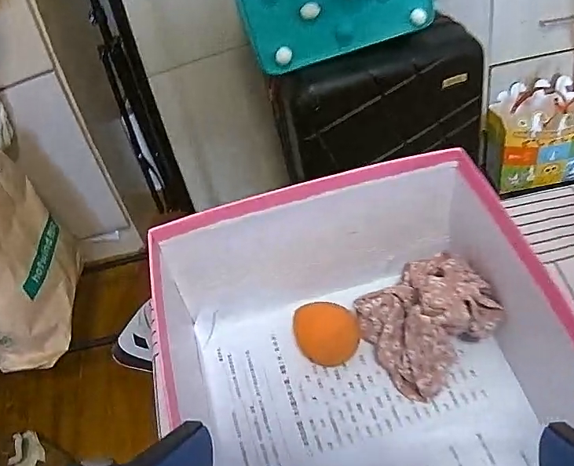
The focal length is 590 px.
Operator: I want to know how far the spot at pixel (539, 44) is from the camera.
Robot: 46.8 inches
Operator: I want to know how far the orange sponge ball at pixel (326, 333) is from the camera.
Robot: 14.7 inches
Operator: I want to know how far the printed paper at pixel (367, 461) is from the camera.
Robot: 13.3 inches
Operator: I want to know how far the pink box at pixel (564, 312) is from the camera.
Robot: 10.7 inches
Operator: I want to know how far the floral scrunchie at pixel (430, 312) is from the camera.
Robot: 13.3 inches
